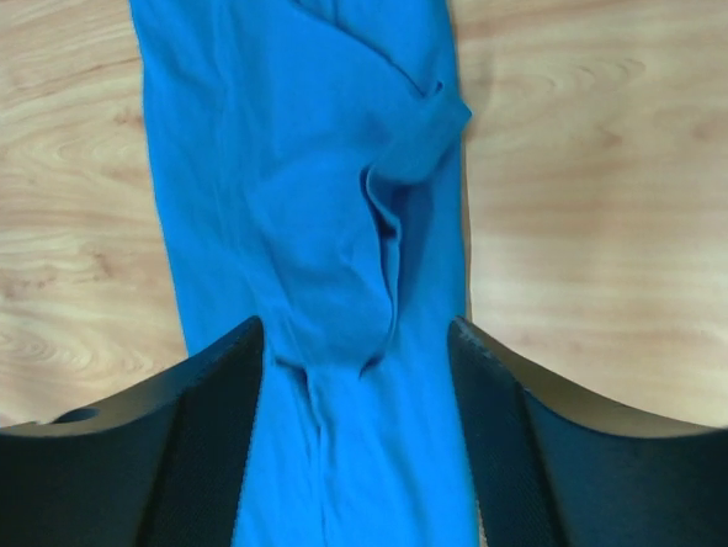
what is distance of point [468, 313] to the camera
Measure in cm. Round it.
24 centimeters

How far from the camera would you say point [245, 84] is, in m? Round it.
0.26 meters

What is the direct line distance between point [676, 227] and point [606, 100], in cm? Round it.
6 centimeters

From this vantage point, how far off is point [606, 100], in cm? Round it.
19 centimeters

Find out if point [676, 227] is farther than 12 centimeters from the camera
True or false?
true

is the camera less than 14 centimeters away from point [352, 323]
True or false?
false

